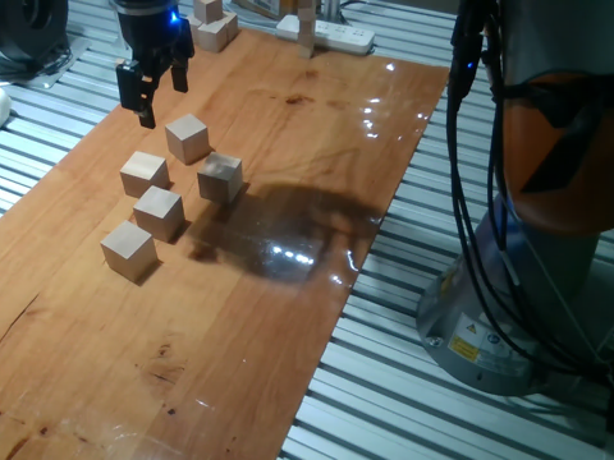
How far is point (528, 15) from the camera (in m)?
0.47
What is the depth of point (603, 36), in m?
0.44
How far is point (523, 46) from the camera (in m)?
0.48
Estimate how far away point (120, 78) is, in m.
0.73
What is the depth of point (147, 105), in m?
0.77
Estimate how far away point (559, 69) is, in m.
0.46
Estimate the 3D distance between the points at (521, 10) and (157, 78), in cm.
44.1
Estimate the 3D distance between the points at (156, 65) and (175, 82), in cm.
10.0
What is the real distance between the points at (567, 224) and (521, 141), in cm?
8.1
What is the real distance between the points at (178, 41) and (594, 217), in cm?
56.3
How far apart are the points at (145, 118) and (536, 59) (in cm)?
48.1
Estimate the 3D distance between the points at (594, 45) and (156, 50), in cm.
49.1
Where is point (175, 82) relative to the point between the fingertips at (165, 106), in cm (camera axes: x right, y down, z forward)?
1.3, -3.9, 1.8
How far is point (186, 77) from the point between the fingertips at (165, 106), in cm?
5.2
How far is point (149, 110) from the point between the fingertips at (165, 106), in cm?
5.8
